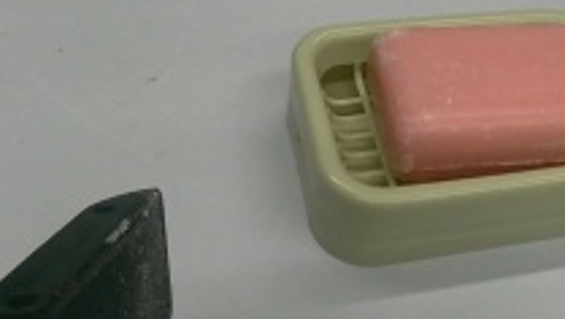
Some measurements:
[request] Is pixel x=341, y=301 less than 320mm from the camera? (Y/N)
[reply] Y
[request] Is pixel x=444, y=87 less than 80mm from the camera? (Y/N)
[reply] N
[request] Is the pink soap seen at x=496, y=98 less than 300mm from the camera? (Y/N)
[reply] Y
[request] Is pixel x=31, y=128 less than 500mm from the camera? (Y/N)
[reply] Y
[request] Is the cream soap dish seen at x=469, y=209 less than 95mm from the camera? (Y/N)
[reply] N
